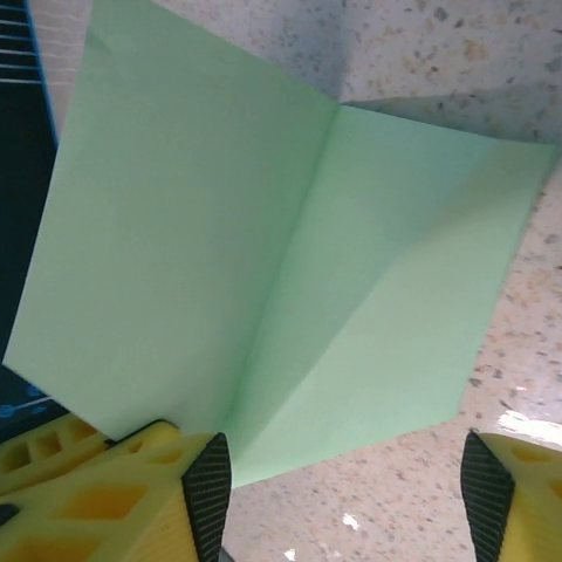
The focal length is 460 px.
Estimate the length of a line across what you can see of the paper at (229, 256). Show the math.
True span ≈ 13.1 cm
Endpoints: (51, 191), (477, 347)
Apparent span = sqrt((477 - 51)^2 + (347 - 191)^2) = 454 px
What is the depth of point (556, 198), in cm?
11.8
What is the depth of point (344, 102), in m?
0.171
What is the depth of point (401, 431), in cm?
18.0
